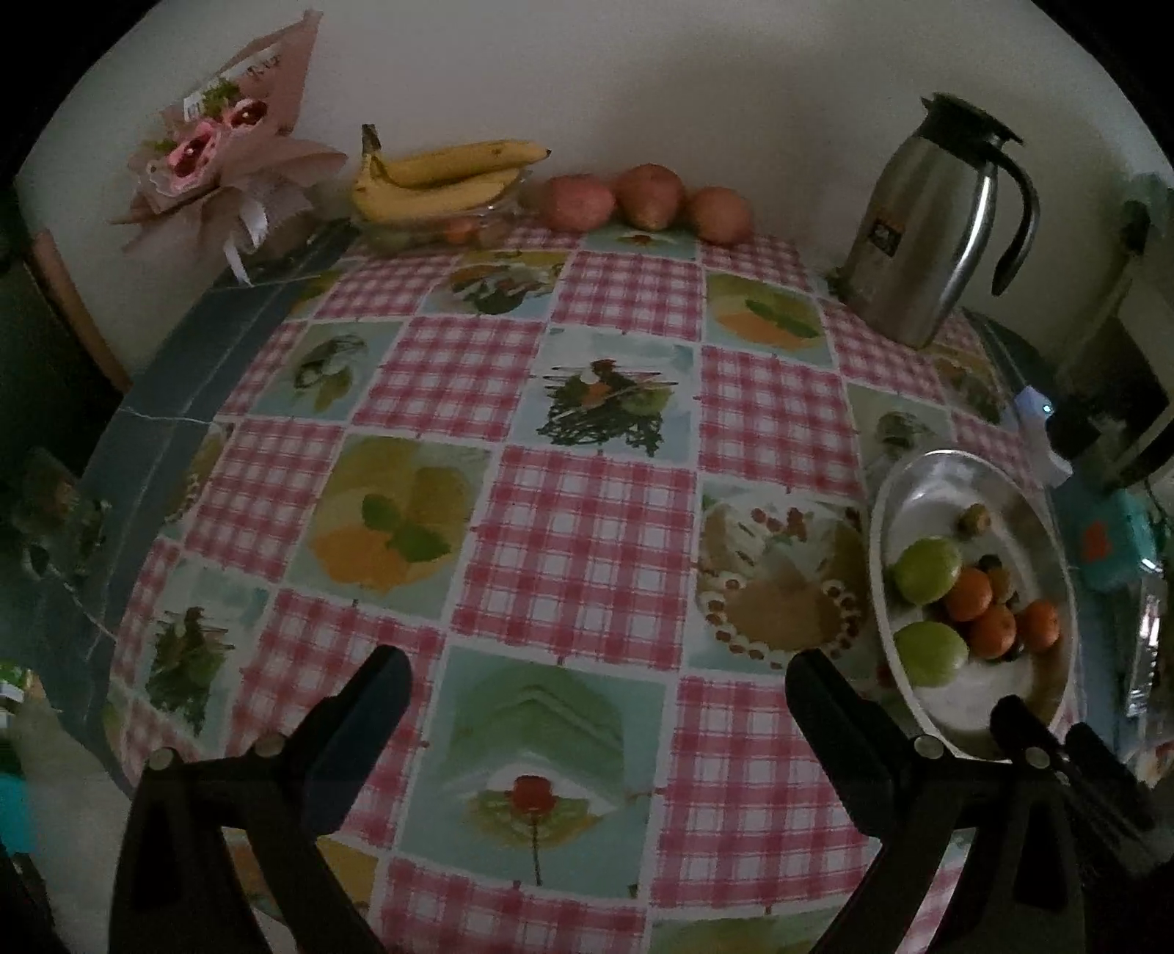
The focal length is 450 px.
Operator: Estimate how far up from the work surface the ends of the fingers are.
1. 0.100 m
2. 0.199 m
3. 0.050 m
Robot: 1
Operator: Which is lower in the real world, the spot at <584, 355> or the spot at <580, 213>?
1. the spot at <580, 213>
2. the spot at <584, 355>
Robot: 2
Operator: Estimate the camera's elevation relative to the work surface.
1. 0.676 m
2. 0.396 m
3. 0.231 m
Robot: 3
